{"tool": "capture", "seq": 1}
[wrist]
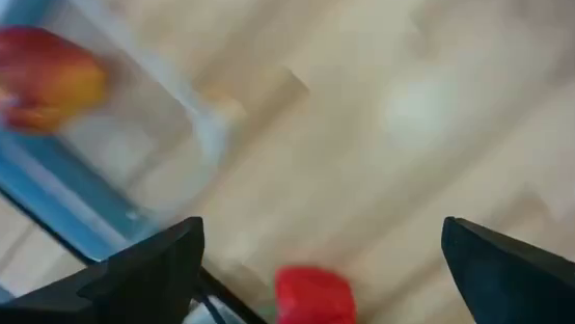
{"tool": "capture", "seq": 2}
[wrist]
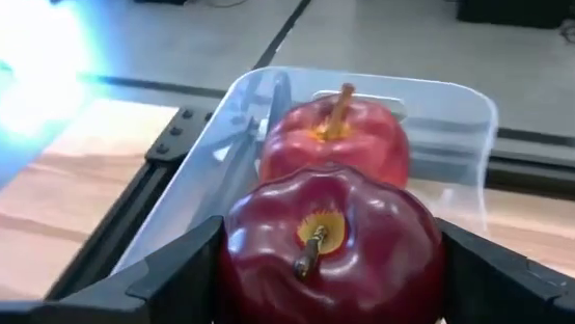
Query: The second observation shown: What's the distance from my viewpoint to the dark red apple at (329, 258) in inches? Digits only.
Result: 3.1
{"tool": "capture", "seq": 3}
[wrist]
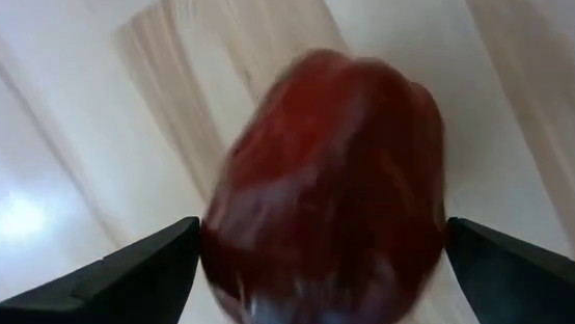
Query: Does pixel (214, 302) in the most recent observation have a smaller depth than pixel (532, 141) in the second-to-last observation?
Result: Yes
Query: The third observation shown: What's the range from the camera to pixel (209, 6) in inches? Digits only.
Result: 5.5
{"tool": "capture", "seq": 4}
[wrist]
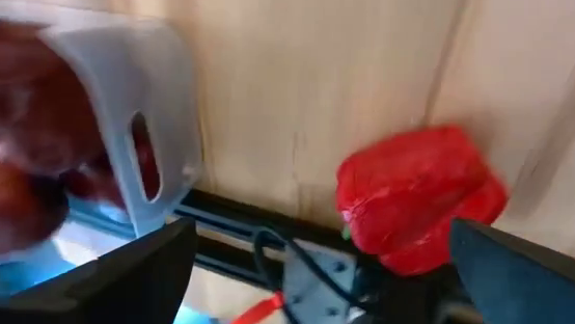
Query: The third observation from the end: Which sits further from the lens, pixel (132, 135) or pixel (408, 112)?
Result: pixel (132, 135)
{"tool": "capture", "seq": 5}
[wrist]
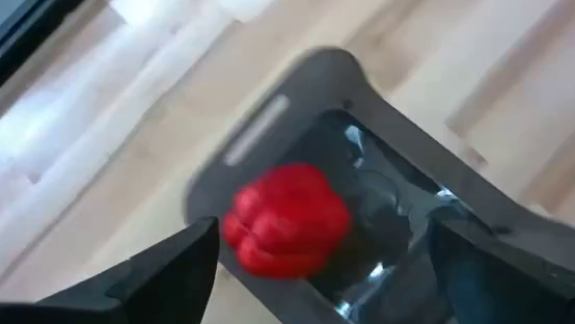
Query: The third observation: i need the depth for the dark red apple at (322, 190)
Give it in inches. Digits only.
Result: 3.2
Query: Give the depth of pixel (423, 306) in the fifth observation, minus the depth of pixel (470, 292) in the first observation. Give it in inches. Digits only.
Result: 6.0
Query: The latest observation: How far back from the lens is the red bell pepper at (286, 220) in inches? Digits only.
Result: 7.5
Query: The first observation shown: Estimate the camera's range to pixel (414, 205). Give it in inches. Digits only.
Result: 12.0
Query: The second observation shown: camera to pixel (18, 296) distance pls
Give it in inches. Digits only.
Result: 7.9
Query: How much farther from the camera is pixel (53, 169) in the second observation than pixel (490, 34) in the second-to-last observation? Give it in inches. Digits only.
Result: 4.7
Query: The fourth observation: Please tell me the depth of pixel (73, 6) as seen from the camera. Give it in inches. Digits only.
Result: 9.3
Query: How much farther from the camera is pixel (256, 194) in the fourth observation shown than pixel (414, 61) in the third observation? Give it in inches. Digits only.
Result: 5.2
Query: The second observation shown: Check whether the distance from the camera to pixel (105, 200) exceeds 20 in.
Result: No
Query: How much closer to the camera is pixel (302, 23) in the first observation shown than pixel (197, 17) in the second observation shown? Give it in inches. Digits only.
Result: 98.8
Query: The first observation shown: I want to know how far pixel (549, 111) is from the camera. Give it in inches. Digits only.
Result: 10.8
